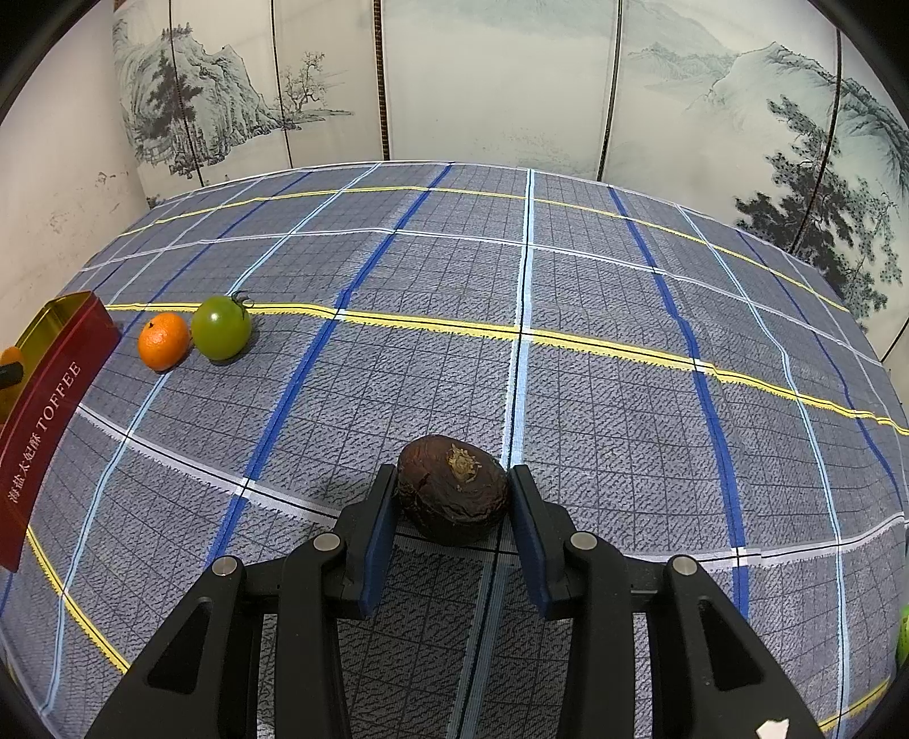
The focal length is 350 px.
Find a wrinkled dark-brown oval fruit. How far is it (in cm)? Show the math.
Position in the image: (453, 491)
Edges: (397, 488), (508, 492)
Size in the image = √((508 − 397)² + (492 − 488)²) = 111 px
Physical size ≈ 3.4 cm
Depth = focal length × physical size ÷ size in the image = 350 × 3.4 ÷ 111 = 10.7 cm
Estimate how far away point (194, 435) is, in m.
0.138
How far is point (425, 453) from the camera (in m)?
0.105
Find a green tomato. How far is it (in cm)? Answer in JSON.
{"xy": [222, 324], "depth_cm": 15.1}
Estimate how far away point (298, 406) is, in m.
0.150
